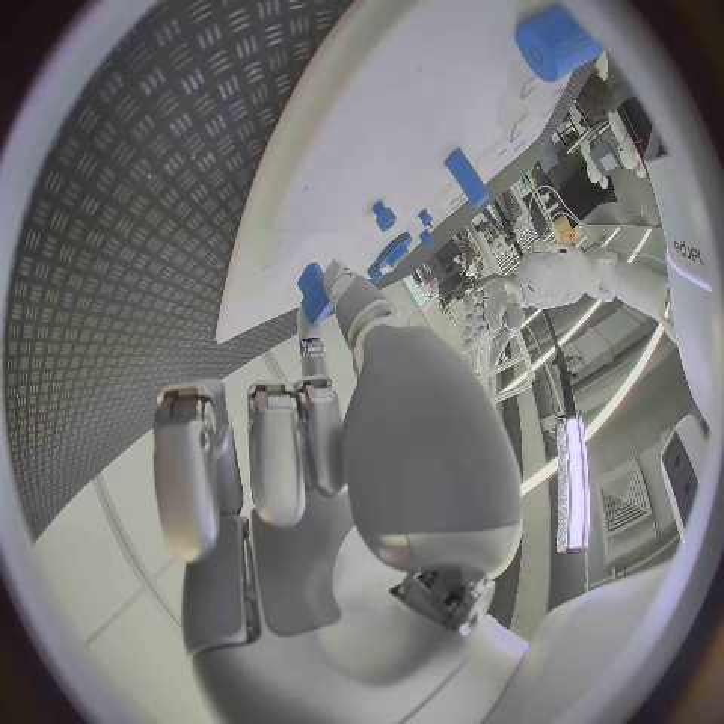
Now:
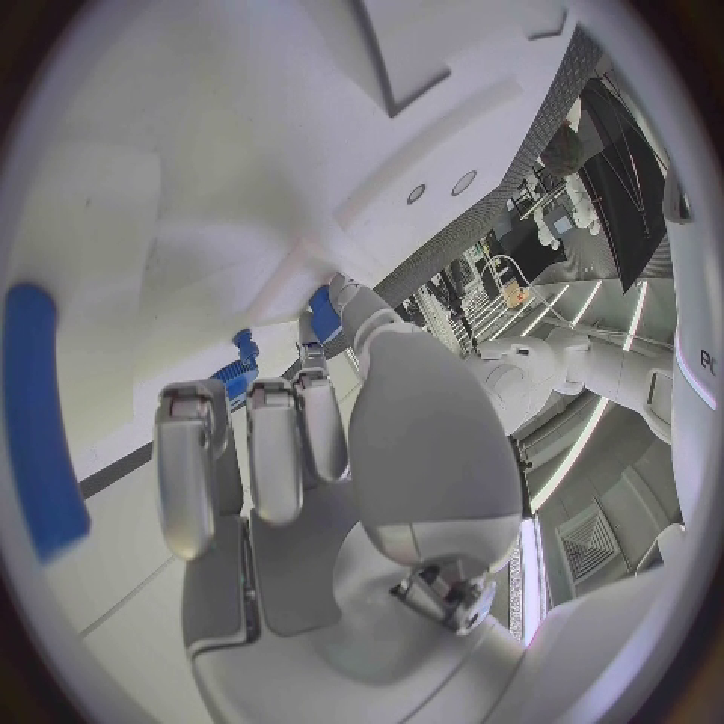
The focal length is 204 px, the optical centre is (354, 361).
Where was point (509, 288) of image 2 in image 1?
[559, 226]
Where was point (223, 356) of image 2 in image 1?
[407, 223]
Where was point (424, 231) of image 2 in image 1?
[497, 167]
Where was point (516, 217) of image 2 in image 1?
[562, 151]
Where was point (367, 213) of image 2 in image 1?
[482, 159]
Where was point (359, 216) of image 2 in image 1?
[479, 160]
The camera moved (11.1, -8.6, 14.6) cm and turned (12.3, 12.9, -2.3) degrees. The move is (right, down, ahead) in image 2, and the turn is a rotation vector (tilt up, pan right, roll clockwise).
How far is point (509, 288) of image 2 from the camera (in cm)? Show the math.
In image 1: (559, 226)
Lens distortion: too large to triangulate
Estimated depth: about 316.0 cm
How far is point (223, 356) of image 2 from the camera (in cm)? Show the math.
In image 1: (407, 223)
Lens distortion: too large to triangulate
Estimated depth: about 13.1 cm
